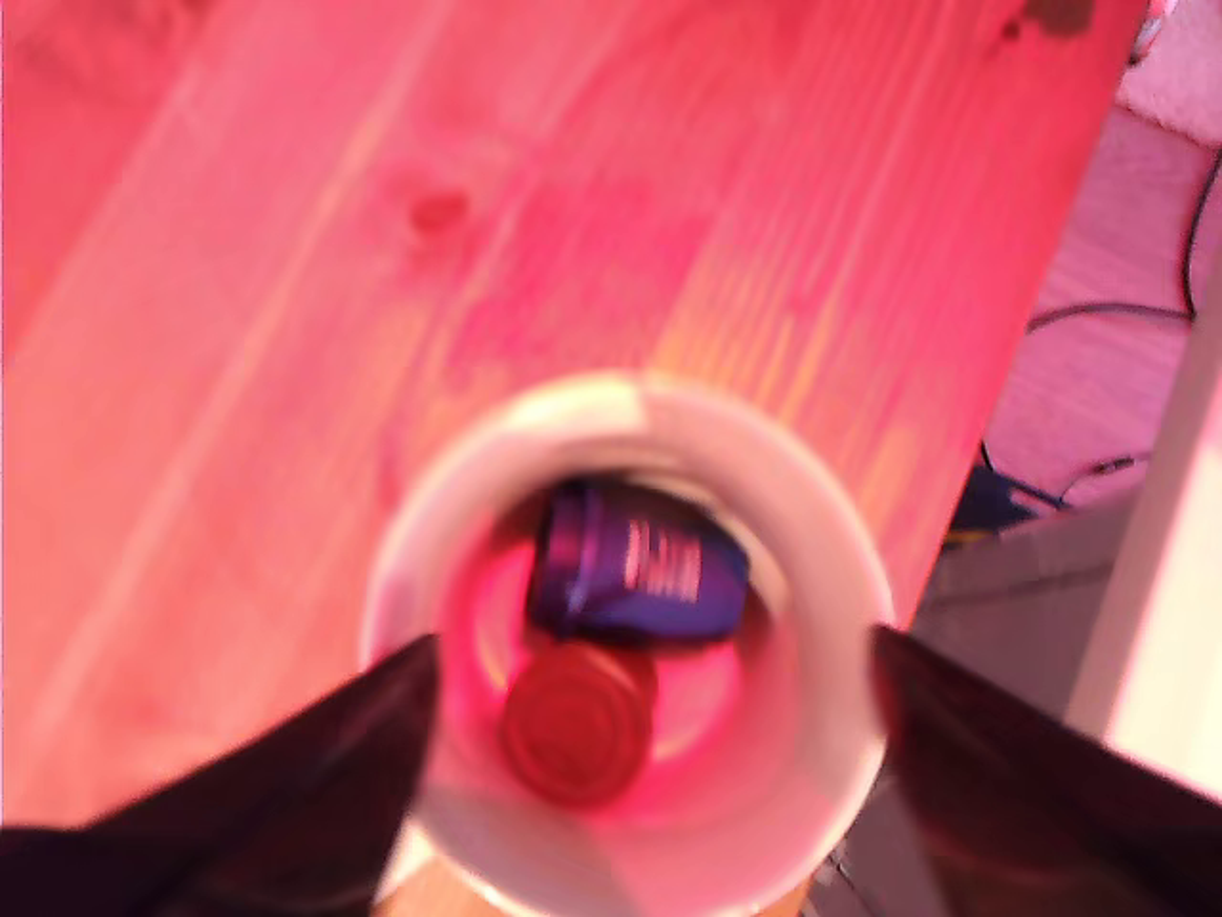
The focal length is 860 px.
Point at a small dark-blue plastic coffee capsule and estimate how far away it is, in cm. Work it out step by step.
Location: (634, 564)
Edge pixels: (536, 557), (746, 563)
Apparent size = √((746 - 536)² + (563 - 557)²) = 210 px
True size ≈ 4.3 cm
Distance from the camera = focal length · true size / apparent size = 860 · 4.3 / 210 = 17.6 cm
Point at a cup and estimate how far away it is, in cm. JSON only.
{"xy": [766, 753], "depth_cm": 16.0}
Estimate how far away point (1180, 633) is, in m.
0.209
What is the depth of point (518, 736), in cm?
16.0
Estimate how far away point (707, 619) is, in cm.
17.7
